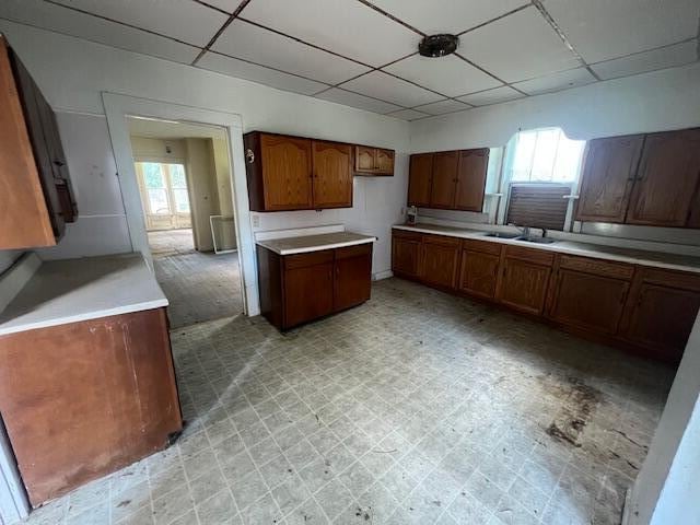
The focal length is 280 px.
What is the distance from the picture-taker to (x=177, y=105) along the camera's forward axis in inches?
101

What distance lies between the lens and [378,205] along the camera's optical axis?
4566 mm

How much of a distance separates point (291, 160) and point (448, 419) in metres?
2.76

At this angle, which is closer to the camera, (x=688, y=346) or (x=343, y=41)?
(x=688, y=346)

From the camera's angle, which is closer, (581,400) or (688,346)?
(688,346)

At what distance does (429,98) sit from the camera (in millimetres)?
3469

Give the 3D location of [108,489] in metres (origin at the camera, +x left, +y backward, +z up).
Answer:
(1.26, -1.48, -1.19)

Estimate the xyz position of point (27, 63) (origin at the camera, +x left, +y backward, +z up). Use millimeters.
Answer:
(2239, -1964, 1380)

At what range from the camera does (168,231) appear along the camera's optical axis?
9.53 meters

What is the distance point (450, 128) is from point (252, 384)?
4.24 m

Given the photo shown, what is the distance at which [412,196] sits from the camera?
15.6 ft

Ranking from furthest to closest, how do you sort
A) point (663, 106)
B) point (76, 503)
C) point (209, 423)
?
point (663, 106) → point (209, 423) → point (76, 503)

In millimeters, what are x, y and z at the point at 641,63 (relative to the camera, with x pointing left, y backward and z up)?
(-2537, -2459, 1728)

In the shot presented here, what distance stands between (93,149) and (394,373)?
3077 millimetres

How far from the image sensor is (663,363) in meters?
2.57

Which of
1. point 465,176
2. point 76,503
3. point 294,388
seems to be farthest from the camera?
point 465,176

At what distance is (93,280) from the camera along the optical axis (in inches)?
70.3

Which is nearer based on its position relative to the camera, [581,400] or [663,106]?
[581,400]

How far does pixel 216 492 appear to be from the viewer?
4.80 feet

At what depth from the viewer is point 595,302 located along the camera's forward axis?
9.41 ft

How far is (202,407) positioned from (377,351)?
151 cm

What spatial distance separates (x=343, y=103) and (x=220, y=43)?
6.06ft

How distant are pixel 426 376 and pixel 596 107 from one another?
3.30 meters
